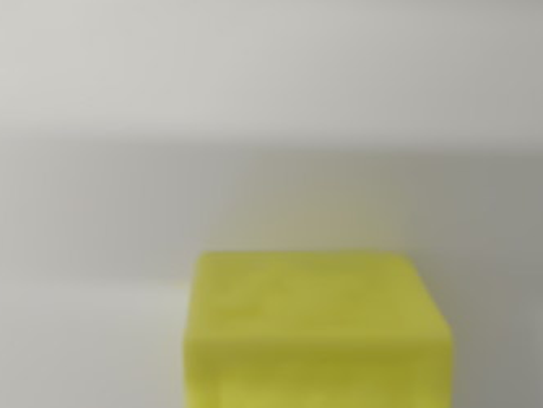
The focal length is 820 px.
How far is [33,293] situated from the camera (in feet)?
0.69

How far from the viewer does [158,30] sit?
19.6 cm

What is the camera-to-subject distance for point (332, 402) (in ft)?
0.54

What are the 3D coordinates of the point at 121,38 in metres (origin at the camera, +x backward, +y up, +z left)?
(-0.197, 0.039, 0.036)

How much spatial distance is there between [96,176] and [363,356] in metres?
0.08

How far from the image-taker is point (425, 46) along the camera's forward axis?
200 mm

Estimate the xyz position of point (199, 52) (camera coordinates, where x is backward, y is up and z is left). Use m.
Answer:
(-0.198, 0.036, 0.017)

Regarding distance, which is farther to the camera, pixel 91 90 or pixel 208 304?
pixel 91 90

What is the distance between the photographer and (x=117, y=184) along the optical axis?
205 mm

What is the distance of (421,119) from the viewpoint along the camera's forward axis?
8.02 inches

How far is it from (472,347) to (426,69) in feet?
0.24

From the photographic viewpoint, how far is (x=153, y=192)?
206 millimetres

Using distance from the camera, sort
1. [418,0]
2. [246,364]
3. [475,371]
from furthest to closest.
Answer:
[475,371], [418,0], [246,364]

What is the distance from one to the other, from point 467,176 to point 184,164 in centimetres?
7.1

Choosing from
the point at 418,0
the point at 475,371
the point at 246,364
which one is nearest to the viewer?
the point at 246,364

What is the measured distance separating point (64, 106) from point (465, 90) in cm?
9.8

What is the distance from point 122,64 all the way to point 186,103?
18 millimetres

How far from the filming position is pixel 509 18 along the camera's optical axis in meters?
0.20

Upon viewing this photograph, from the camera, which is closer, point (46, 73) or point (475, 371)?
point (46, 73)

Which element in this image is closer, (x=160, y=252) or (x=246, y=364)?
(x=246, y=364)

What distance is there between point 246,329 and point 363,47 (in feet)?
0.25

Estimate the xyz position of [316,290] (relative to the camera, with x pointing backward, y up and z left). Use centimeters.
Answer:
(-18.7, -2.0, -1.0)

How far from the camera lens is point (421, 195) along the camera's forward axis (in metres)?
0.21
